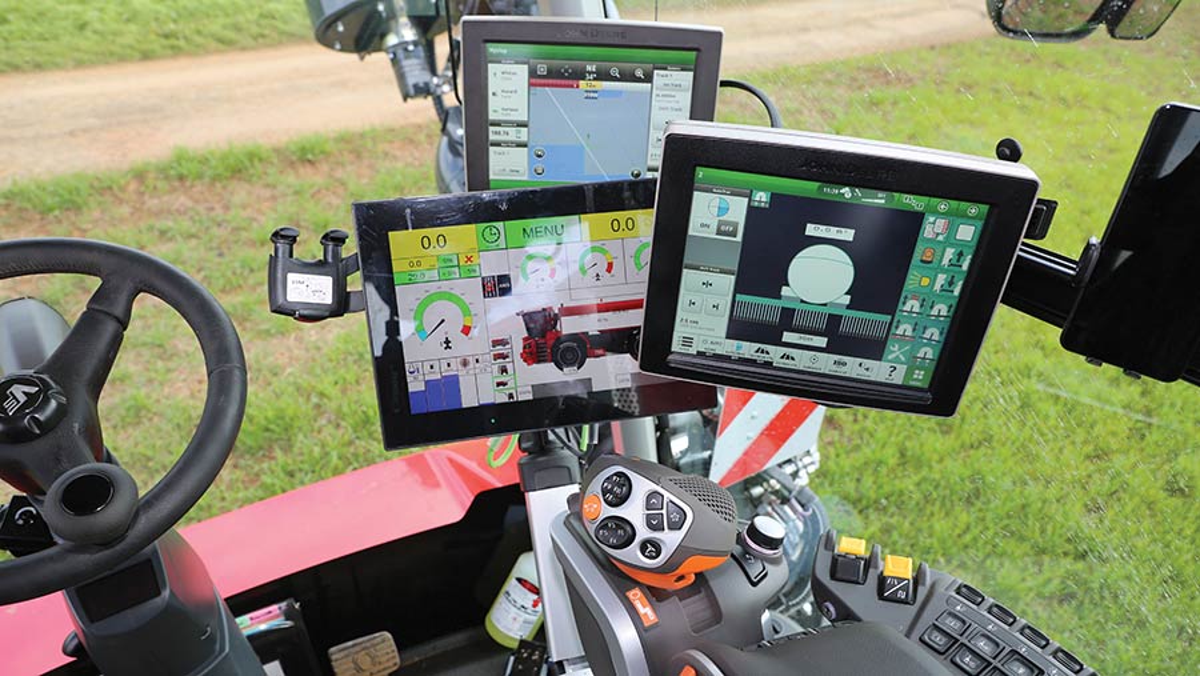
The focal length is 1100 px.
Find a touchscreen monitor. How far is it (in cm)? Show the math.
Position in the image: (832, 267)
Edge pixels: (654, 267), (1011, 264)
Apparent size = sqrt((1011 - 654)**2 + (267 - 264)**2) = 357 px
True size ~ 25.6 cm
Depth = focal length * true size / apparent size = 1100 * 25.6 / 357 = 78.9 cm
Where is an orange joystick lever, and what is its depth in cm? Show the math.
Position in the image: (658, 520)
Edge pixels: (584, 488), (730, 552)
Apparent size = sqrt((730 - 584)**2 + (552 - 488)**2) = 159 px
True size ~ 11.9 cm
Depth = focal length * true size / apparent size = 1100 * 11.9 / 159 = 82.3 cm
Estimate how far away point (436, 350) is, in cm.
89.5
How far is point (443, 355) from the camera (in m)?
0.90
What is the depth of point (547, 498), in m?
0.99
